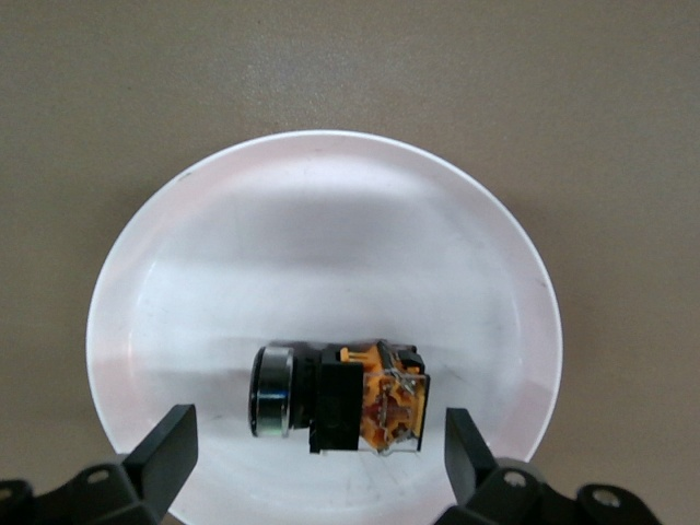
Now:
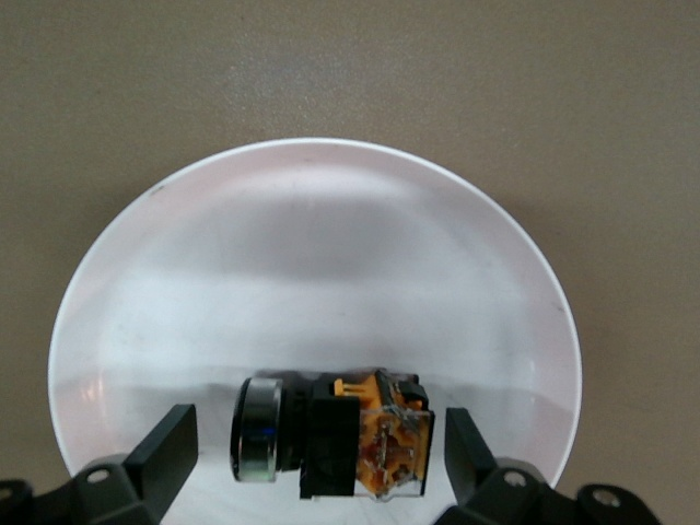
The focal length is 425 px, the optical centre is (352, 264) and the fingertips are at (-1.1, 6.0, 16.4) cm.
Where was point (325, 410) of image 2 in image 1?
[332, 374]
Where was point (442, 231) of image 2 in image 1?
[438, 215]
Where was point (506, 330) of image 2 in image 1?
[496, 306]
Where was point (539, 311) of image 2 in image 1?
[525, 287]
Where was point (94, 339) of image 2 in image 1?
[125, 313]
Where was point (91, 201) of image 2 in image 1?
[122, 187]
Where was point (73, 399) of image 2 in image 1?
[108, 369]
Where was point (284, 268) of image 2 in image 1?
[296, 248]
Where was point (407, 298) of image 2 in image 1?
[406, 276]
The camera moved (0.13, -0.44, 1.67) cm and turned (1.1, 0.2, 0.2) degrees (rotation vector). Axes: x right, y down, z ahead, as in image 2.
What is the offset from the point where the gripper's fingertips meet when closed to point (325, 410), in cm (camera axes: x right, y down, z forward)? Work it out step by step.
Match in image 1: (332, 374)
Lens distortion: small
Without the rotation = (332, 374) rotated by (-1.1, -0.2, -0.2) degrees = (331, 383)
Disparity in y = 383 - 410 = -27 px
Pixels from centre = 383 - 264 = 119 px
Depth = (focal length · move down - pixels from centre · move ahead) / disparity = (425 · (-0.44) - 119 · 1.67) / (-27) = (-187 - 198.73) / (-27) = -385.73 / (-27) = 14.3 cm
Right of the camera = (x - centre x) · depth / focal length = (325 - 352) · 14.3 / 425 = -0.9 cm
Down from the camera = (y - centre y) · depth / focal length = (410 - 264) · 14.3 / 425 = 4.9 cm
Offset = (right, down, depth) - fingertips = (-0.9, 4.9, 14.3) - (-1.1, 6.0, 16.4) = (0.2, -1.1, -2.1) cm
Between the fingers? maybe
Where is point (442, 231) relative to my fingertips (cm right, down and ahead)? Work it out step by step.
Match in image 1: (438, 215)
Lens distortion: small
Without the rotation = (438, 215) rotated by (-1.1, -0.2, -0.2) degrees = (436, 223)
Disparity in y = 223 - 231 = -8 px, too small to triangulate
Depth by eye ≈ 14.7 cm
Right of the camera = (x - centre x) · depth / focal length = (442 - 352) · 14.7 / 425 = 3.1 cm
Down from the camera = (y - centre y) · depth / focal length = (231 - 264) · 14.7 / 425 = -1.1 cm
Offset = (right, down, depth) - fingertips = (3.1, -1.1, 14.7) - (-1.1, 6.0, 16.4) = (4.2, -7.1, -1.7) cm
Between the fingers? no
